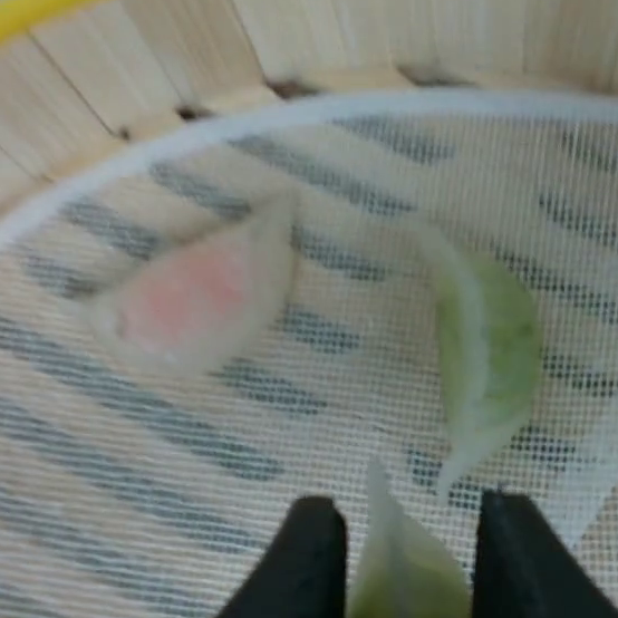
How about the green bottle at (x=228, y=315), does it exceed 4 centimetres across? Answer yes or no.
I don't see the green bottle anywhere in the frame.
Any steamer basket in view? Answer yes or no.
yes
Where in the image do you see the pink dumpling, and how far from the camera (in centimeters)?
(x=184, y=301), 20 centimetres
